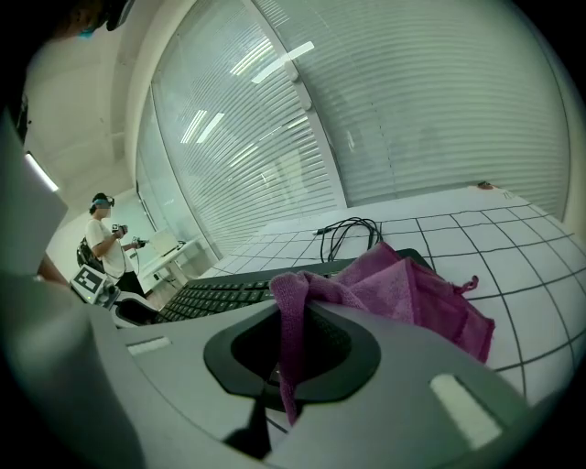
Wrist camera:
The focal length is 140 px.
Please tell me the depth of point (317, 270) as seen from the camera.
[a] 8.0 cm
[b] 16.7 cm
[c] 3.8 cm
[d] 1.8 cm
[b]
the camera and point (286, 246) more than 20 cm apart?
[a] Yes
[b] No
[a]
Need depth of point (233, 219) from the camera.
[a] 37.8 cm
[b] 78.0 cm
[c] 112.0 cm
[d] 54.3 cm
[b]
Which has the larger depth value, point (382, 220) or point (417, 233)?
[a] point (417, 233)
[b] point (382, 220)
[b]
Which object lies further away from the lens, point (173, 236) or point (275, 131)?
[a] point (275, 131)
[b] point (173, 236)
[b]
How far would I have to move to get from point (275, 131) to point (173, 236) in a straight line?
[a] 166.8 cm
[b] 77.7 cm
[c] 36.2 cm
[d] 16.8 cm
[a]
